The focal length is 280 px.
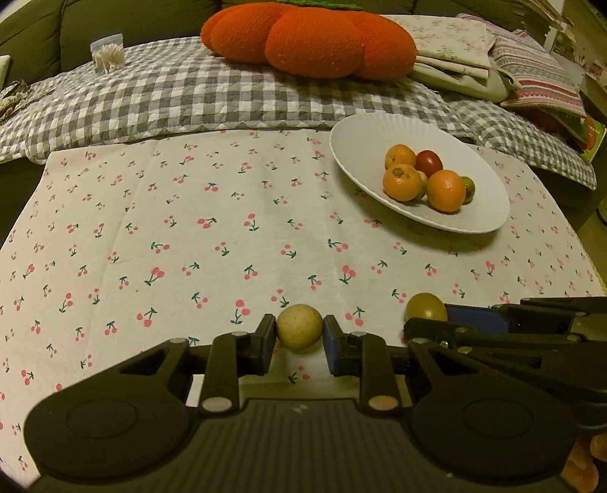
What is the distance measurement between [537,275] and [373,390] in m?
0.301

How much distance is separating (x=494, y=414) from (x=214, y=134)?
1.202 feet

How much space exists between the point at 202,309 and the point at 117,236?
0.116m

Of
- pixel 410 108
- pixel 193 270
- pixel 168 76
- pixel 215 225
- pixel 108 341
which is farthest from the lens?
pixel 410 108

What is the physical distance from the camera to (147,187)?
261 millimetres

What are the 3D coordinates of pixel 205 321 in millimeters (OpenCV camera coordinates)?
(-65, 46, 184)

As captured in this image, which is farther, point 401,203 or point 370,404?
point 401,203

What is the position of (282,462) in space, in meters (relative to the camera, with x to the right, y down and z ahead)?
(-0.003, 0.039, 0.043)

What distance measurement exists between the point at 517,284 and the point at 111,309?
36.8 cm

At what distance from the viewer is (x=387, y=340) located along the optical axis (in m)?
0.186

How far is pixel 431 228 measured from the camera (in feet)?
0.841

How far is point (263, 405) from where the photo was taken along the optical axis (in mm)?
60

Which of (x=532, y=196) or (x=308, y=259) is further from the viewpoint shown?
(x=532, y=196)

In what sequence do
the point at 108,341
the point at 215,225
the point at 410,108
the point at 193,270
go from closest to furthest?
1. the point at 108,341
2. the point at 193,270
3. the point at 215,225
4. the point at 410,108

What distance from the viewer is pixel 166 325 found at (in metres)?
0.178

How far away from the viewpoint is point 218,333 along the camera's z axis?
0.589 feet

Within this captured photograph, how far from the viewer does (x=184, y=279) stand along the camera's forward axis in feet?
0.664

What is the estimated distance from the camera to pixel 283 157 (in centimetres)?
30.5

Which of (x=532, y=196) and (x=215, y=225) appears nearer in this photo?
(x=215, y=225)

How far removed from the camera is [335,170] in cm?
29.6

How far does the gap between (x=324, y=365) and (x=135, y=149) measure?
33.2 cm

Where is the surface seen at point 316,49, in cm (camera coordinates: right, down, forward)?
(2.1, -25.4, 28.2)

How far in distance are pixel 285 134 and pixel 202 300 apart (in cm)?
23.9
